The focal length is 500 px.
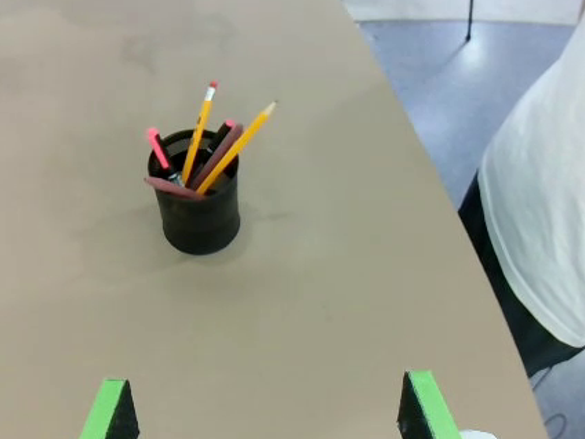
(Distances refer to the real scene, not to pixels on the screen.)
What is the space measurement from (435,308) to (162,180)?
29.4 centimetres

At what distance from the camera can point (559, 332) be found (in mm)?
615

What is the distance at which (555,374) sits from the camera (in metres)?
1.409

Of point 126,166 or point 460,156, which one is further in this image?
point 460,156

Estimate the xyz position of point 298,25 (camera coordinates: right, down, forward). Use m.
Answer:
(0.012, -0.293, 0.722)

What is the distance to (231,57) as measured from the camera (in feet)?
2.199

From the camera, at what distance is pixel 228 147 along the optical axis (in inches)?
17.24

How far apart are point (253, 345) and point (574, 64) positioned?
47.0 centimetres

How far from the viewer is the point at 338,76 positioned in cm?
66.5

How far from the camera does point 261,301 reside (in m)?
0.481

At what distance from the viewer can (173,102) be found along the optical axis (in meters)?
0.615

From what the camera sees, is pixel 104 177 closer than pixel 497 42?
Yes

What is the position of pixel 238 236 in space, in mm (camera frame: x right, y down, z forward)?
(-56, 18, 518)

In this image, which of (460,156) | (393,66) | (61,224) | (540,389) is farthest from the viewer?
(393,66)

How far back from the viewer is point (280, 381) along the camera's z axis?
440 millimetres

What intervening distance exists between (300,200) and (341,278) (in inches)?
3.96

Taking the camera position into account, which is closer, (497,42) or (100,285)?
(100,285)

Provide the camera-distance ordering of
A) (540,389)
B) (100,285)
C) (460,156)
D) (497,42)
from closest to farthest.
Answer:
(100,285) < (540,389) < (460,156) < (497,42)

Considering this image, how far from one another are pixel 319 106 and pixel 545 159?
0.292 m

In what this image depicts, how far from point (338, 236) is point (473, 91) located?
6.152 ft

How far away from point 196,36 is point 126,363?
478 millimetres

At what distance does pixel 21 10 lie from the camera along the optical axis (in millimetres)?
722

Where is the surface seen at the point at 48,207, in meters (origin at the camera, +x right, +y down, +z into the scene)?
(-0.273, -0.015, 0.518)
